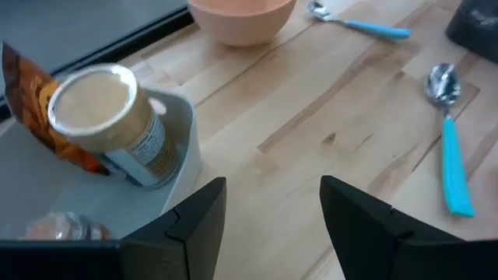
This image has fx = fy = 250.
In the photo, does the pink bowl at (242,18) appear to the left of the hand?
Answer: yes
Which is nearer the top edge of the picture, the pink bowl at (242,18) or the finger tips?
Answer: The pink bowl at (242,18) is nearer the top of the picture than the finger tips.
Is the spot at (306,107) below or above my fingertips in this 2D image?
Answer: In the 2D image, the spot at (306,107) is above the fingertips.
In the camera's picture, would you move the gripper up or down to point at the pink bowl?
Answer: Move up in the image.
